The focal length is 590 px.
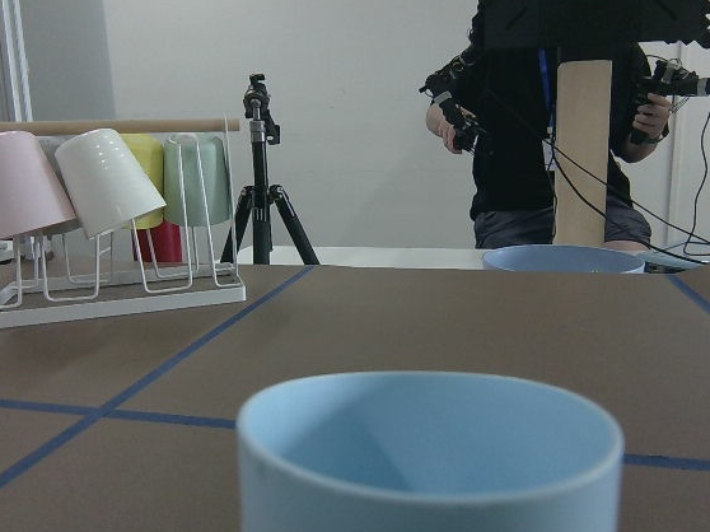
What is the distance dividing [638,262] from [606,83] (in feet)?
1.82

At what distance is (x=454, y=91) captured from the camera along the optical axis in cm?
151.0

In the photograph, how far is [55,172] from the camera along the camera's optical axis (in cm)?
52.6

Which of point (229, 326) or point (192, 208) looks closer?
point (229, 326)

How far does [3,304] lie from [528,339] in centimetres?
48.5

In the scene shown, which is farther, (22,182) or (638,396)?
(22,182)

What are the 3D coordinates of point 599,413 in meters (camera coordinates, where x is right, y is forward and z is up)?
(0.069, 0.167, -0.042)

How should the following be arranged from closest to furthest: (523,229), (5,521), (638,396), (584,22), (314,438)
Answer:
1. (314,438)
2. (5,521)
3. (638,396)
4. (584,22)
5. (523,229)

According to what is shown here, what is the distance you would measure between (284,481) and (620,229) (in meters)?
1.39

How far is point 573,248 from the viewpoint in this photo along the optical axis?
832 millimetres

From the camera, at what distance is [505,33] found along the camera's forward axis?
3.821ft

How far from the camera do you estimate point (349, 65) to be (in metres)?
2.50

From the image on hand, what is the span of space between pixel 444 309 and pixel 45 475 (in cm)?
33.7

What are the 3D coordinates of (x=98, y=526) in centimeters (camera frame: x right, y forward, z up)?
(-10.5, 24.5, -10.6)

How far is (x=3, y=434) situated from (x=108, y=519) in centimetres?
11.7

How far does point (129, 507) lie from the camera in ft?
0.84

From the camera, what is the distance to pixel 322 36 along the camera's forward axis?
98.34 inches

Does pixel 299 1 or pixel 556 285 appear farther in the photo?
pixel 299 1

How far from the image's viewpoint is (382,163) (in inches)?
100.99

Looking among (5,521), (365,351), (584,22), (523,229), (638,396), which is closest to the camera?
(5,521)

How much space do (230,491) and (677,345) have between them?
0.33 meters

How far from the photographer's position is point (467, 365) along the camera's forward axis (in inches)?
15.71

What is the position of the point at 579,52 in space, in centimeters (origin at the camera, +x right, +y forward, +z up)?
(43.9, 114.2, 41.7)
